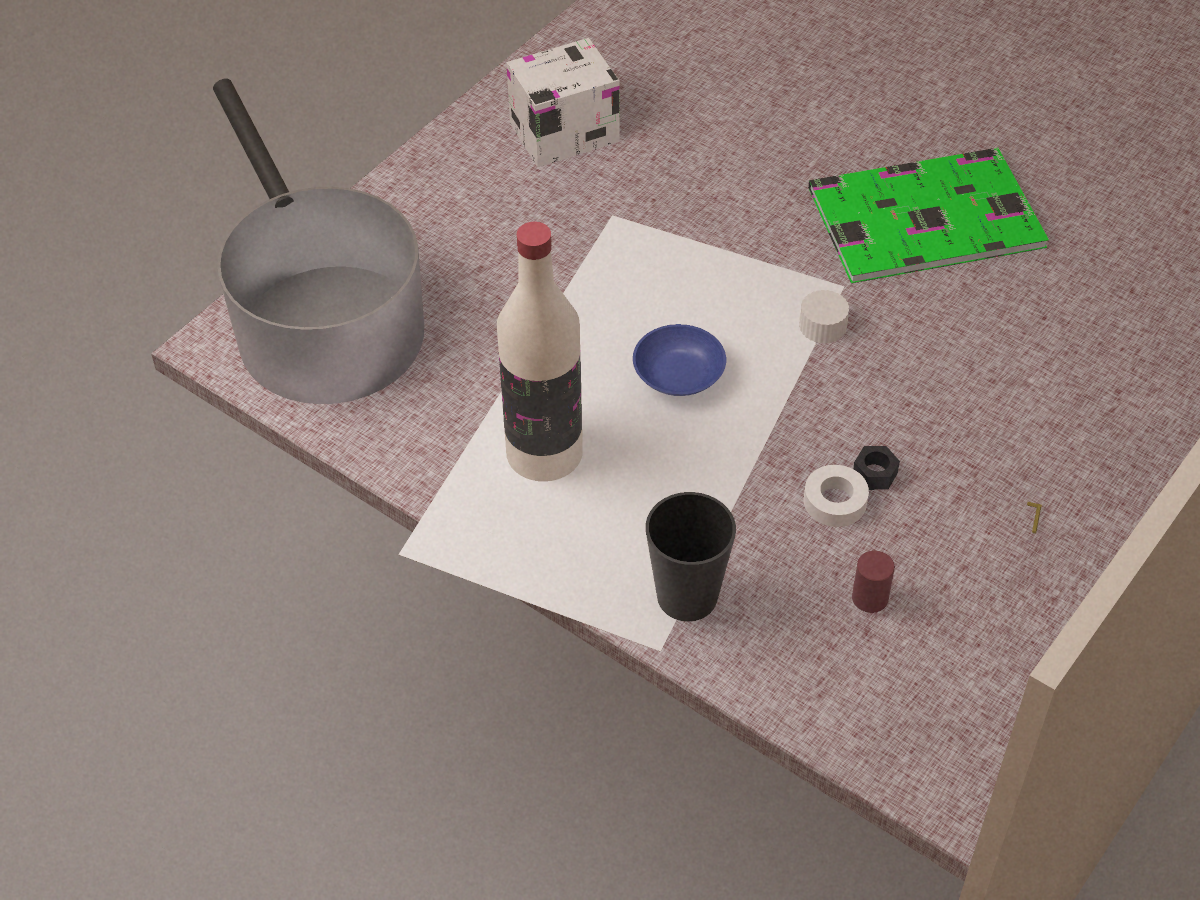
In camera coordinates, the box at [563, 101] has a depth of 2.08 m.
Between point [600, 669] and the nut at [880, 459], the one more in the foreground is the nut at [880, 459].
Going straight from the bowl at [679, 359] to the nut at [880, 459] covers 0.24 m.
